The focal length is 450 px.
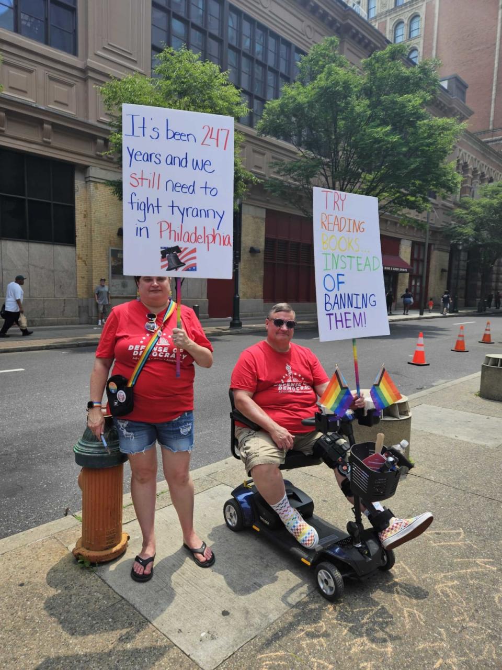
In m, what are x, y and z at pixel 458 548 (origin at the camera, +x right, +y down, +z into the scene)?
(1.36, 1.39, 2.95)

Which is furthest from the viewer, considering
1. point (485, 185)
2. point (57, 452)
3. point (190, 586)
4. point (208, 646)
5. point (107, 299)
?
point (485, 185)

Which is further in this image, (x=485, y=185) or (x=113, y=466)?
(x=485, y=185)

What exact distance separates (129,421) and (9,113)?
16688 mm

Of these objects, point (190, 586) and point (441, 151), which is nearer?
point (190, 586)

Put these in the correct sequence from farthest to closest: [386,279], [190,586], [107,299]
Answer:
[386,279], [107,299], [190,586]

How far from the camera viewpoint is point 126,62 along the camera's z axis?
17.7 m

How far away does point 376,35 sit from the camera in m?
28.7

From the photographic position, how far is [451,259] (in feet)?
138

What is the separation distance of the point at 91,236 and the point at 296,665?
1760 centimetres

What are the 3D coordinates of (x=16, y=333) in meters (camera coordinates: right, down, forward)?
(-7.68, -0.04, 14.80)

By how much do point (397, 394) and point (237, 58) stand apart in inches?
954

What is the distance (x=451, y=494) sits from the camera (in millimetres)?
3746

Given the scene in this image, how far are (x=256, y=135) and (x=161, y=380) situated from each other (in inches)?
885

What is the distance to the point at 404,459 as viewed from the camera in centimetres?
254

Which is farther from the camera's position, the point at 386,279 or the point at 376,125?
the point at 386,279

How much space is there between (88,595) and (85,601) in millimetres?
43

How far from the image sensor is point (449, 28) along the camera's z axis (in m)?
54.3

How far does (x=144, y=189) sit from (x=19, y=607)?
236cm

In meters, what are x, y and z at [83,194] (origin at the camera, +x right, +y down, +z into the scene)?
(-6.43, -5.38, 17.34)

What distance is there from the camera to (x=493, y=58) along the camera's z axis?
169 ft

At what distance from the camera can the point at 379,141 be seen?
58.2ft

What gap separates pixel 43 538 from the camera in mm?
2961
